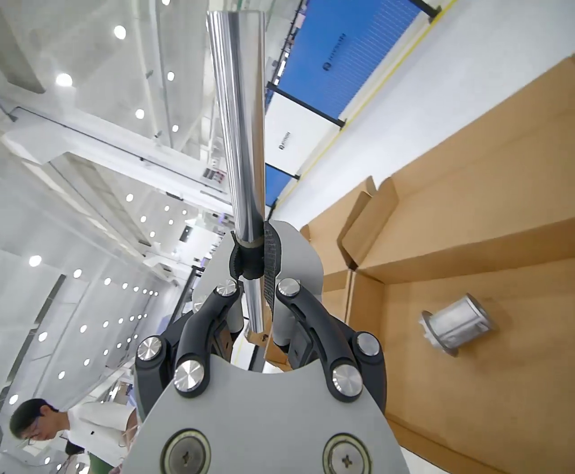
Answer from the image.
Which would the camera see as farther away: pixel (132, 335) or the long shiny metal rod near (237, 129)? Pixel (132, 335).
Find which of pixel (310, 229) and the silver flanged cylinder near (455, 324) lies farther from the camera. Pixel (310, 229).
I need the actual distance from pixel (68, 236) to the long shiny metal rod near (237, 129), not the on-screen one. 534cm.
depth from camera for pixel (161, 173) 379cm.
